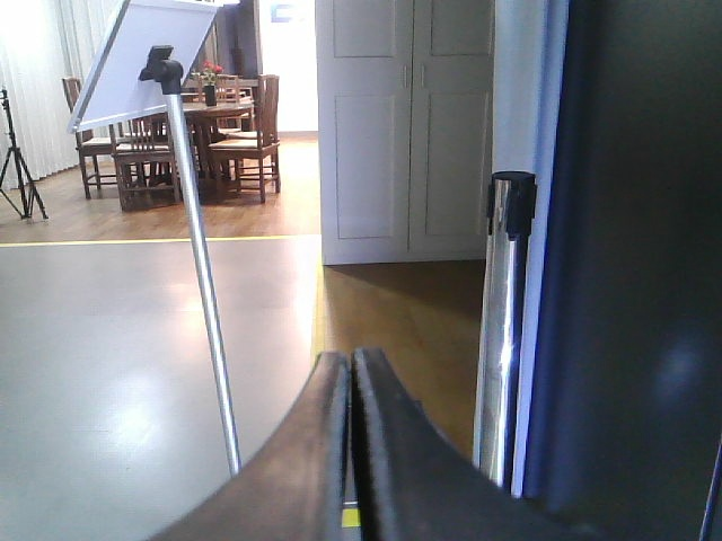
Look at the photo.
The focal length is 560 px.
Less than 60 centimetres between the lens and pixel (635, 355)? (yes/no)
no
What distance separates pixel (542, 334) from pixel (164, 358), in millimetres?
Somewhere around 1609 millimetres.
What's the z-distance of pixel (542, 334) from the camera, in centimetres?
116.9 centimetres.
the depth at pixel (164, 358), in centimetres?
Depth: 226.7 centimetres.
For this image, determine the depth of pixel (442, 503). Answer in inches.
About 2.6 inches from the camera.
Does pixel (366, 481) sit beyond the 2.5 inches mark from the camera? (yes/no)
yes
